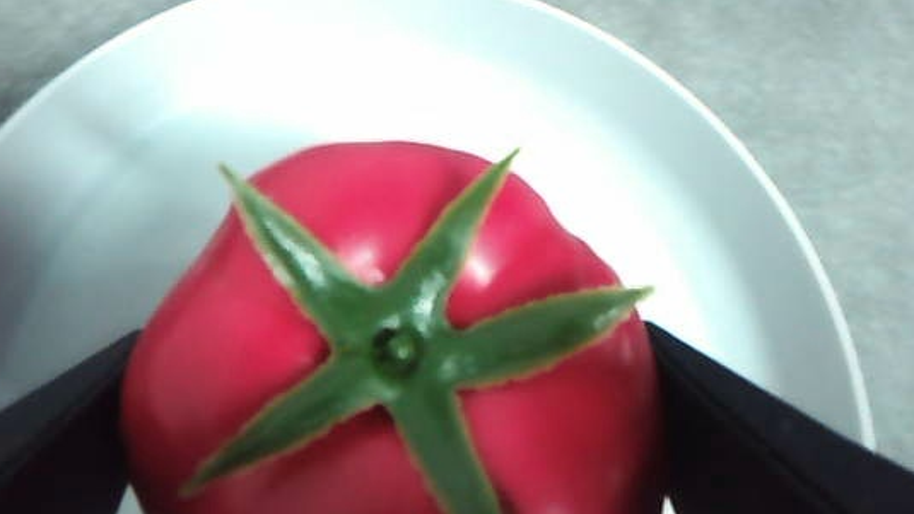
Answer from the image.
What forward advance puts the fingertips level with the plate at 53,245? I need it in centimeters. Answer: 3.5 cm ahead.
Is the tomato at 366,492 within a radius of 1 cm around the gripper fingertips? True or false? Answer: False
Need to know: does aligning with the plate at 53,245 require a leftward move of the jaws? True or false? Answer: True
